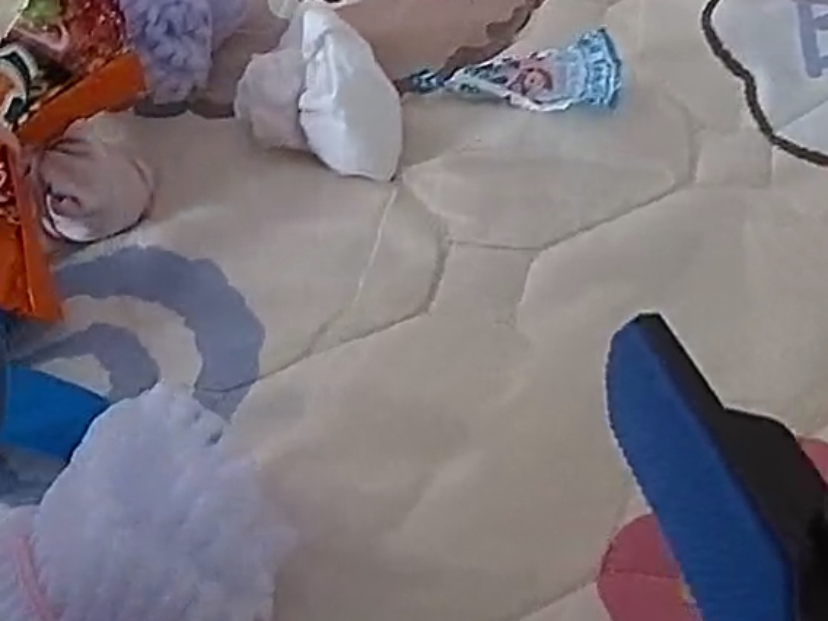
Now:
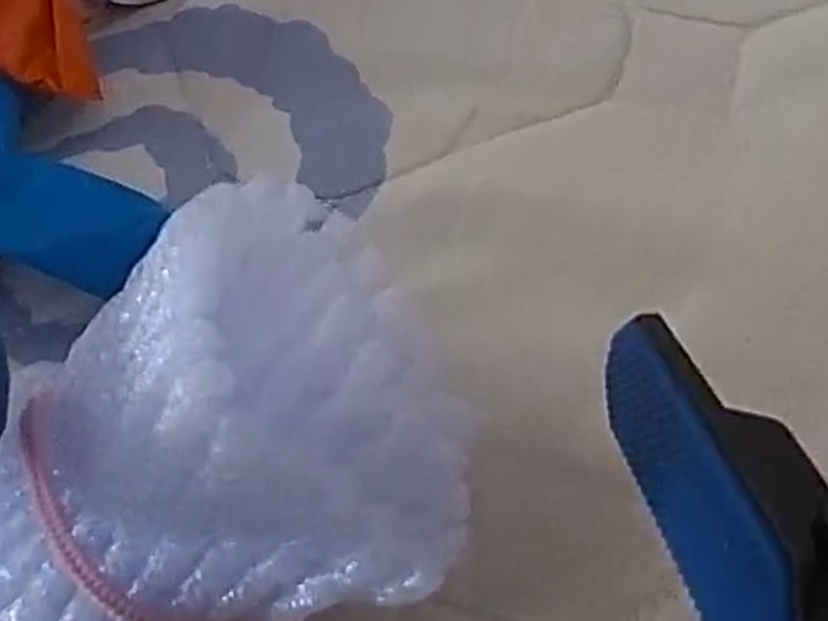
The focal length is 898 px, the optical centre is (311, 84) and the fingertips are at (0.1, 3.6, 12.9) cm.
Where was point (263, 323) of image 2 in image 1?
[149, 477]
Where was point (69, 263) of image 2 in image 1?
[42, 440]
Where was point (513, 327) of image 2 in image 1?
[338, 477]
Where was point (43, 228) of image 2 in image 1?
[23, 417]
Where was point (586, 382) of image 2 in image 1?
[386, 513]
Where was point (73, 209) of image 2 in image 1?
[44, 404]
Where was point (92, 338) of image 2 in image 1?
[54, 489]
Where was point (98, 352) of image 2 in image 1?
[59, 496]
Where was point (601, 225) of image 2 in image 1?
[407, 404]
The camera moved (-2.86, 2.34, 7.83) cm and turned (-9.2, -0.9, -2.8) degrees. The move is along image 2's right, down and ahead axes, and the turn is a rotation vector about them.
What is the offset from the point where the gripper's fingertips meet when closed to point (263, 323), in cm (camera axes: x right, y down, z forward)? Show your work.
Same point in image 1: (149, 477)
Lens distortion: too large to triangulate
Estimated depth ≈ 10.2 cm
Right of the camera = (x - centre x) * depth / focal length = (263 - 311) * 10.2 / 898 = -0.5 cm
Down from the camera = (y - centre y) * depth / focal length = (323 - 84) * 10.2 / 898 = 2.7 cm
Offset = (right, down, depth) - fingertips = (-0.5, 2.7, 10.2) - (0.1, 3.6, 12.9) = (-0.6, -0.9, -2.7) cm
Between the fingers? maybe
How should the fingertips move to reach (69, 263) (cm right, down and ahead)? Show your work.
Same point in image 1: (42, 440)
Lens distortion: too large to triangulate
Estimated depth ≈ 15.8 cm
Right of the camera ≈ -4.4 cm
Down from the camera ≈ 3.3 cm
Offset = (right, down, depth) - fingertips = (-4.4, 3.3, 15.8) - (0.1, 3.6, 12.9) = (-4.5, -0.3, 2.9) cm
Between the fingers? no
